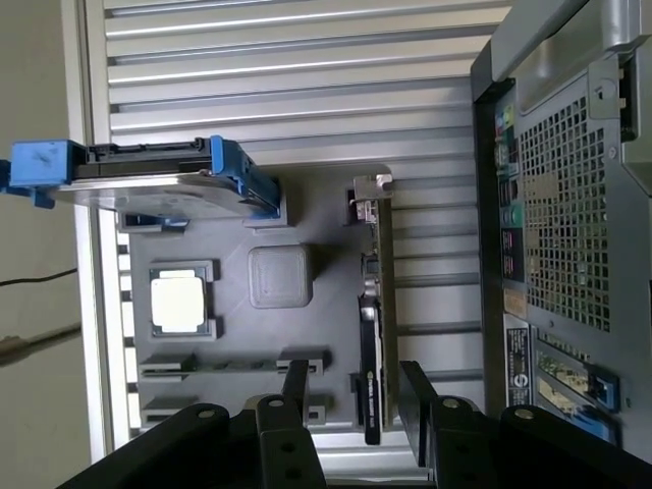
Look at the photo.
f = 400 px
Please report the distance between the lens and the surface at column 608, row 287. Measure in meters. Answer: About 0.178m
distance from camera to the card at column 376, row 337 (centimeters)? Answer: About 24.9cm
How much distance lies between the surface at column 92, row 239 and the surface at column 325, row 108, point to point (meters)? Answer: About 0.226m
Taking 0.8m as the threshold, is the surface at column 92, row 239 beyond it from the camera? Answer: No
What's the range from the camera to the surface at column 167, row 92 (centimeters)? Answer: About 33.6cm
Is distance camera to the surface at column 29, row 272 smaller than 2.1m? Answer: Yes
